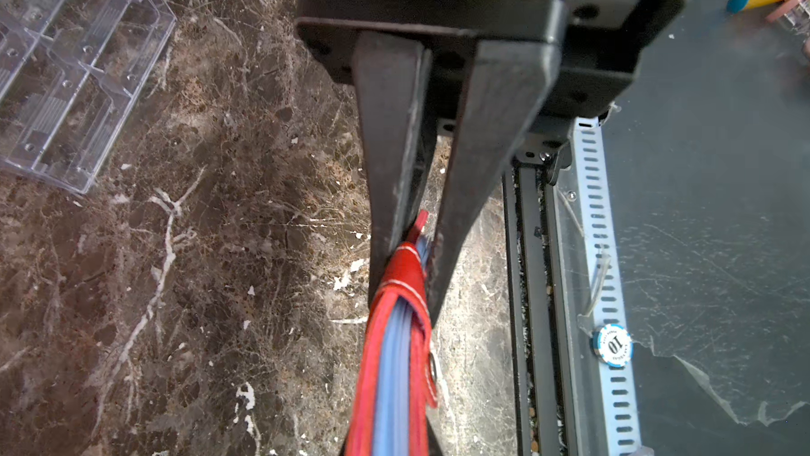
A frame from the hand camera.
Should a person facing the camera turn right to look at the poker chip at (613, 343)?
No
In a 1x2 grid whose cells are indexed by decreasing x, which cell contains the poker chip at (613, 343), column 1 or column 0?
Column 0
